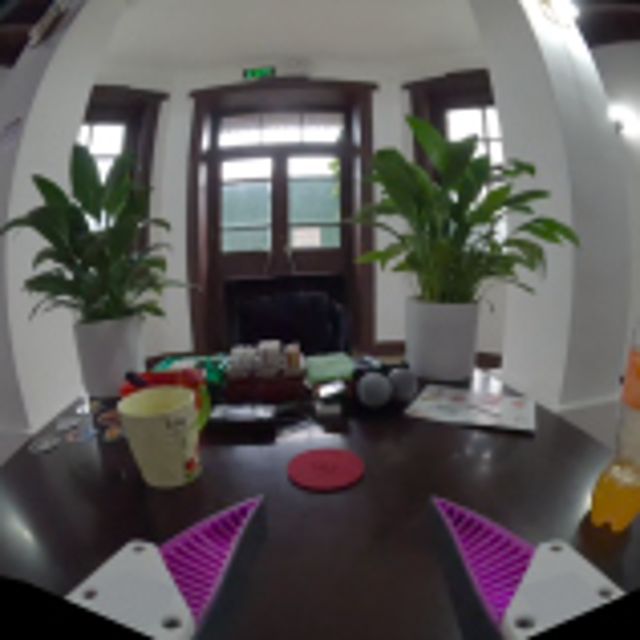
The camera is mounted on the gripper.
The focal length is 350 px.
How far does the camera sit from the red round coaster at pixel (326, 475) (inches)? I'd estimate 14.4in.
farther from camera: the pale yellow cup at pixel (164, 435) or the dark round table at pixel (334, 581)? Farther: the pale yellow cup
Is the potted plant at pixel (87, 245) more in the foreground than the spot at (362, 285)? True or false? true
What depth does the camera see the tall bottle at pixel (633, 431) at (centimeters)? Its depth is about 19.1cm.
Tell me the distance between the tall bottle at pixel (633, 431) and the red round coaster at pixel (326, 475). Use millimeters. Roughly 319mm in a straight line.
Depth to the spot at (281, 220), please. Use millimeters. 3694mm or so.
